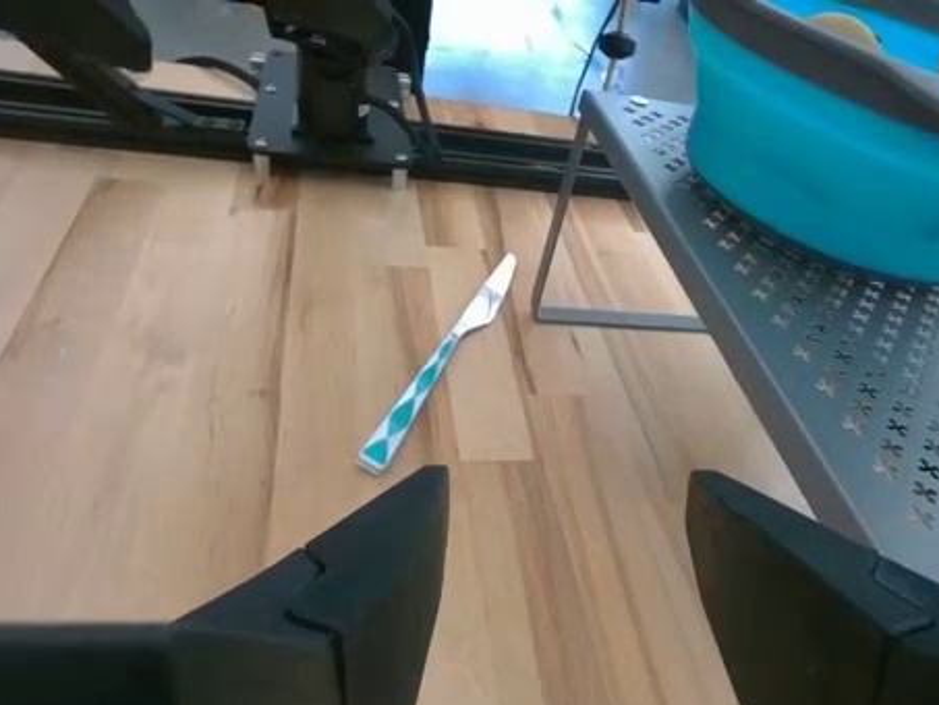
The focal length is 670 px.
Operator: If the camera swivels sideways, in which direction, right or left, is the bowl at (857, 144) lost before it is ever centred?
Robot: Left
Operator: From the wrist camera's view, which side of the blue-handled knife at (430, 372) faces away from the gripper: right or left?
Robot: Left
